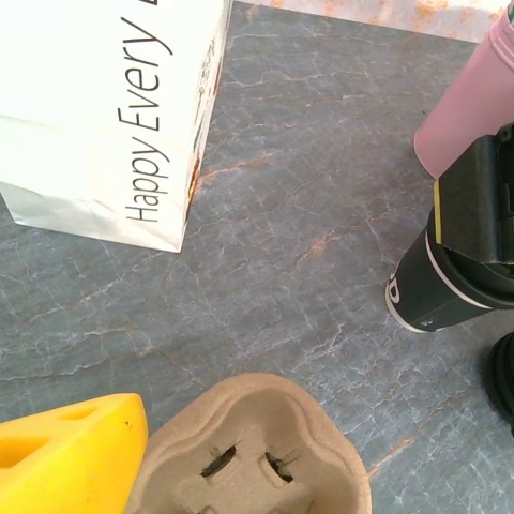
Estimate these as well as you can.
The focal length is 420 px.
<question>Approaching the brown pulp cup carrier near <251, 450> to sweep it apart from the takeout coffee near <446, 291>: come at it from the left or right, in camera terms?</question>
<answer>right</answer>
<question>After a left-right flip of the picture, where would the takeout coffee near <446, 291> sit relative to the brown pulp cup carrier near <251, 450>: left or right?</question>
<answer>left</answer>
